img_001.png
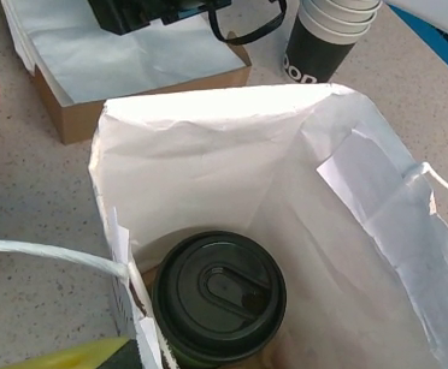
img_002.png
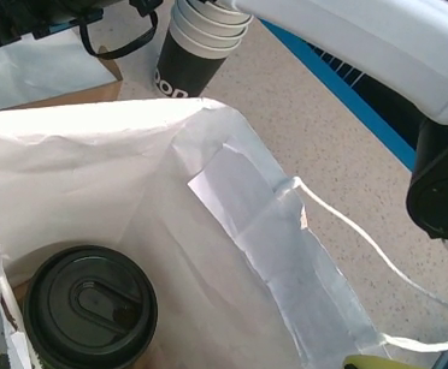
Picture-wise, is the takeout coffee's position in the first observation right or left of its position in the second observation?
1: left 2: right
2: right
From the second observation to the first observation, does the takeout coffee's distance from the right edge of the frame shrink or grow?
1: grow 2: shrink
2: shrink
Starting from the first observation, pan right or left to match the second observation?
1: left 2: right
2: right
